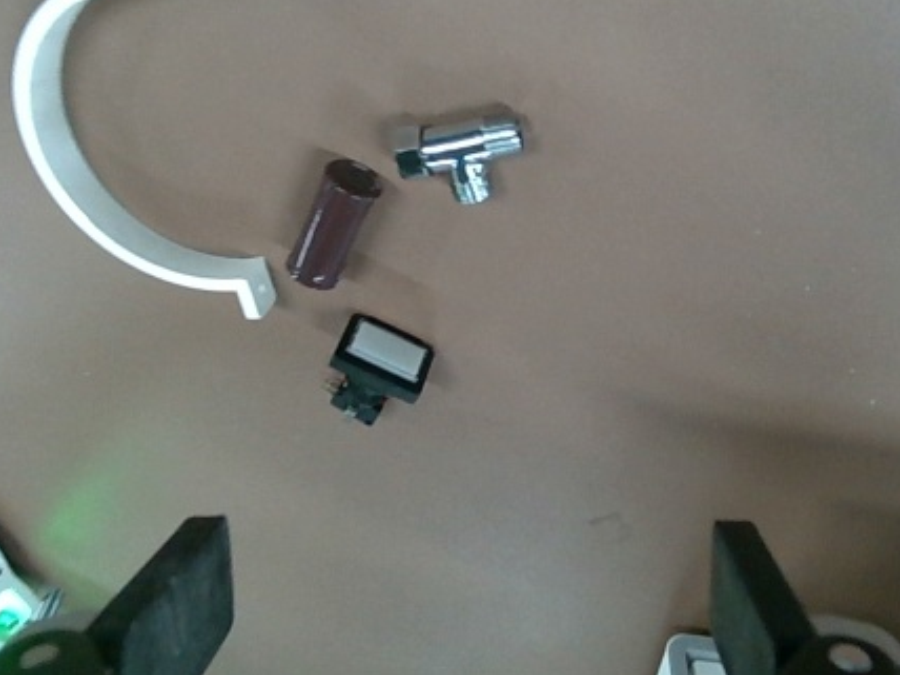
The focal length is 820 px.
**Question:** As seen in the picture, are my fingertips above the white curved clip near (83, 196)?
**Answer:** No.

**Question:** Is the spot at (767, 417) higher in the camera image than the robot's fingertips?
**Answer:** Yes.

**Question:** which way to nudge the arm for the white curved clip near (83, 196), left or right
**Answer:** Pretty sure it's left.

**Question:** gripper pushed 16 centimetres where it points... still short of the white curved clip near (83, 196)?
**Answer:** Yes

